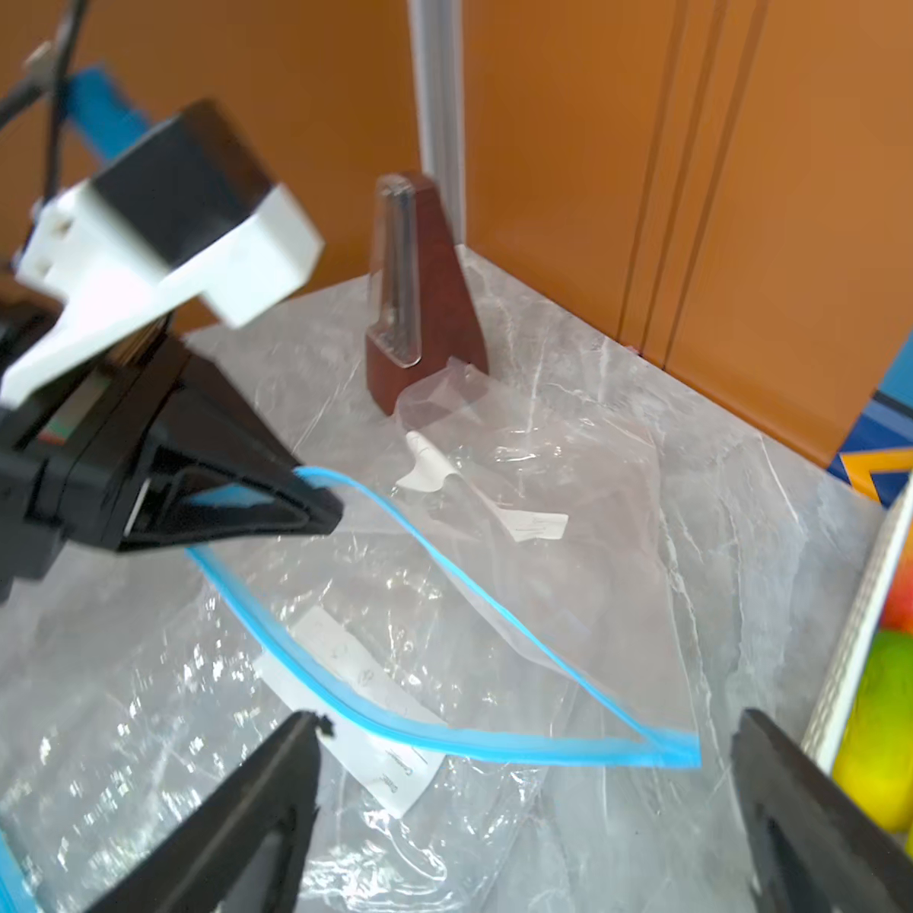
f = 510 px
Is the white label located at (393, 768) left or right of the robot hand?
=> Left
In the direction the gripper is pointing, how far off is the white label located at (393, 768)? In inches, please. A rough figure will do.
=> 5 in
